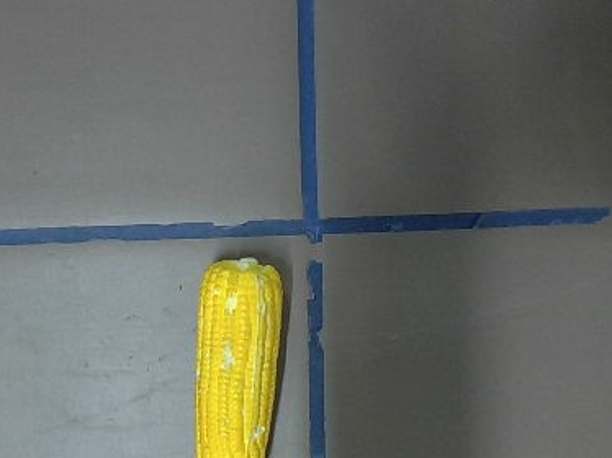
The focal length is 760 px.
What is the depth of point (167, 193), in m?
0.474
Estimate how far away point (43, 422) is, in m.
0.504
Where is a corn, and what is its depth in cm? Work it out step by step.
Position in the image: (239, 311)
Endpoints: (196, 399), (273, 404)
Apparent size = sqrt((273 - 196)**2 + (404 - 399)**2) = 77 px
Actual size ~ 4.7 cm
Distance from the camera = focal length * actual size / apparent size = 760 * 4.7 / 77 = 46.4 cm
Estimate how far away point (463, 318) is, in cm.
48.2
